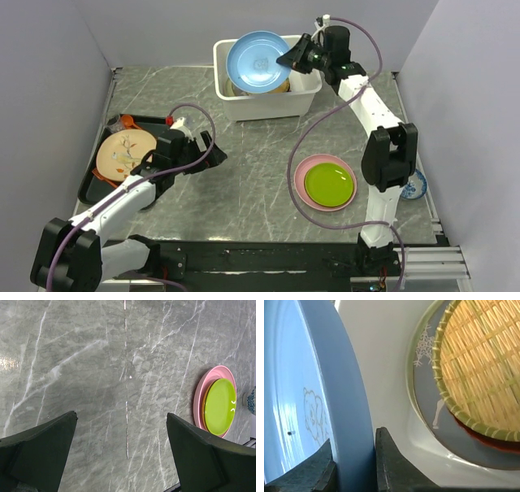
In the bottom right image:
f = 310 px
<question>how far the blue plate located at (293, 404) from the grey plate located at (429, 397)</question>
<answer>About 17.5 cm.</answer>
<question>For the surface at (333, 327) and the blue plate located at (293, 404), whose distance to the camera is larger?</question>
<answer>The blue plate located at (293, 404).</answer>
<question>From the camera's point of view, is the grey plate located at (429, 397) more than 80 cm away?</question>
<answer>Nope.</answer>
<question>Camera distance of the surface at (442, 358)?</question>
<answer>About 34.7 cm.</answer>
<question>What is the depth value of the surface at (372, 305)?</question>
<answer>About 37.6 cm.</answer>
